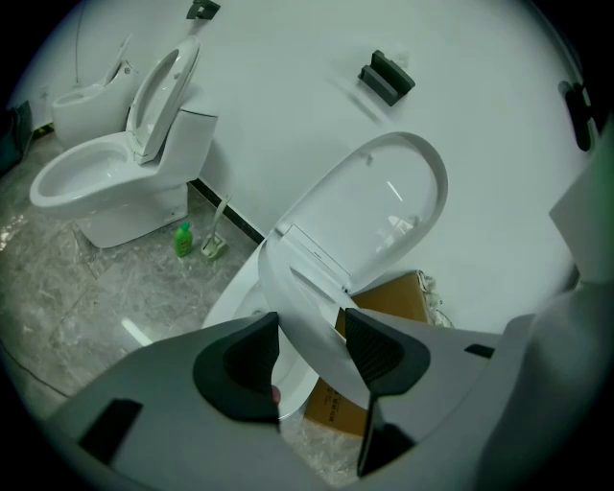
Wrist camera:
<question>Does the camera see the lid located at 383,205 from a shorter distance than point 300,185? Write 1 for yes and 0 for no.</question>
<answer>1</answer>
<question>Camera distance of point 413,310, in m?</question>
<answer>~0.559 metres.</answer>
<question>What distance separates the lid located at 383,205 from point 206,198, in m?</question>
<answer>~1.054 metres.</answer>
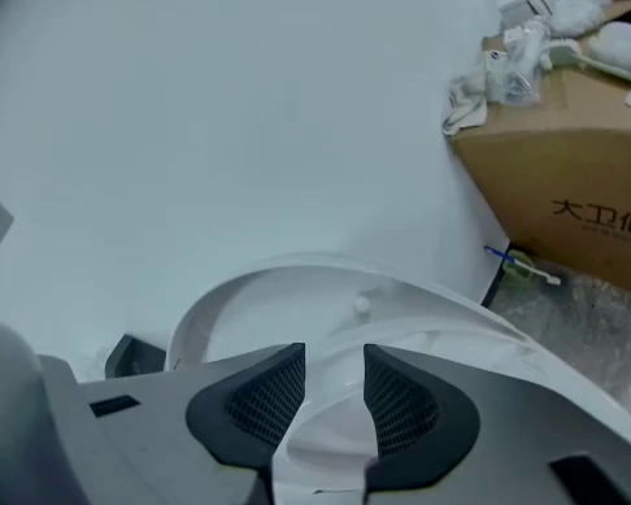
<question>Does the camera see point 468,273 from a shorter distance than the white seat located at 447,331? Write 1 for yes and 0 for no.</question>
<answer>0</answer>
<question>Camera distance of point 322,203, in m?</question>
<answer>~0.345 metres.</answer>
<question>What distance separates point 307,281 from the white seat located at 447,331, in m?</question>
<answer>~0.218 metres.</answer>
